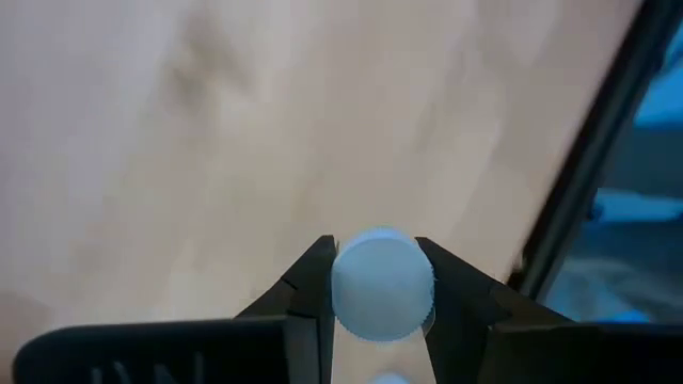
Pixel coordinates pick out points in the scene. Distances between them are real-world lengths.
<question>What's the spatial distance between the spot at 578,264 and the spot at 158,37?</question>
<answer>29.1 cm</answer>
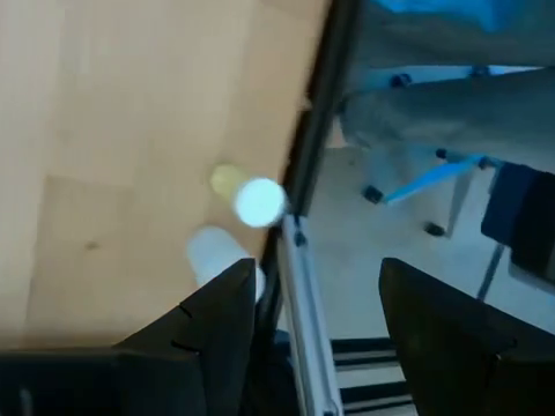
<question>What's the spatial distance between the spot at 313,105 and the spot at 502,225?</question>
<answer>88.2 cm</answer>
